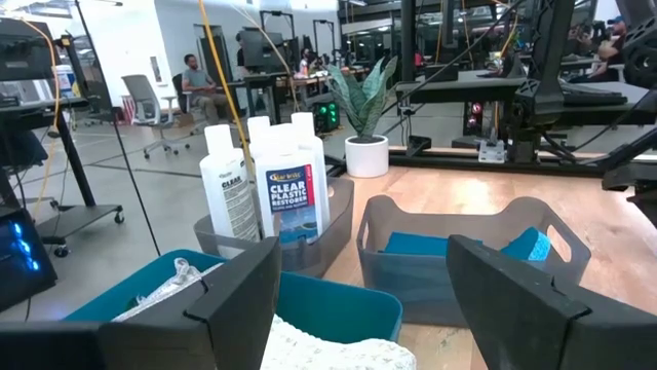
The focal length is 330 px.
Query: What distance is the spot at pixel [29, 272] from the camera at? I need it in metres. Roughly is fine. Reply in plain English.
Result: From the lens, the spot at pixel [29, 272] is about 1.84 m away.
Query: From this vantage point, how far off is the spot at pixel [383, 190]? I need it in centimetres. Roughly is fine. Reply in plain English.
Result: Looking through the camera, the spot at pixel [383, 190] is about 64 cm away.
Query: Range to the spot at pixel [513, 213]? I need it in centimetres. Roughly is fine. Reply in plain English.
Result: Along the camera's viewing axis, the spot at pixel [513, 213] is 37 cm out.
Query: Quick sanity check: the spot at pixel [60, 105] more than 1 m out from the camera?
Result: Yes.
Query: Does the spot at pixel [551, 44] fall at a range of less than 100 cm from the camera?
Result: Yes.
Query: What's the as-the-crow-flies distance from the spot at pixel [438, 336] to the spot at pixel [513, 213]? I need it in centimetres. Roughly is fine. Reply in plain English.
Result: As the crow flies, the spot at pixel [438, 336] to the spot at pixel [513, 213] is 17 cm.
